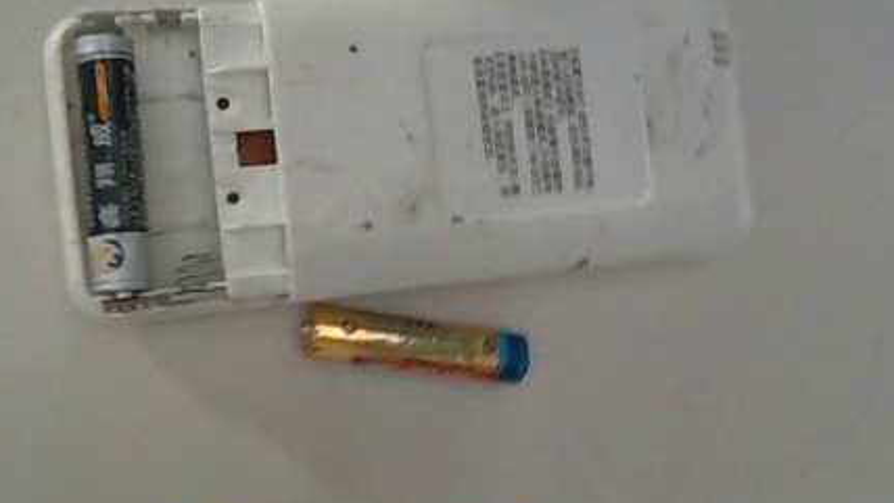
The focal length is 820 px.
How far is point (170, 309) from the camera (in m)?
0.144
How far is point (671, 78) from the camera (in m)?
0.151
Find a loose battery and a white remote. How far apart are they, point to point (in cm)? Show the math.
Loose battery: at (416, 345), depth ≈ 15.3 cm
White remote: at (487, 136), depth ≈ 14.3 cm
Difference in the image plane ≈ 3.9 cm
Depth difference = 15.3 - 14.3 = 1.0 cm
Straight-line distance = sqrt(difference in the image plane^2 + depth difference^2) = sqrt(3.9^2 + 1.0^2) = 4.0 cm
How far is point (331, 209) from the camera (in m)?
0.138
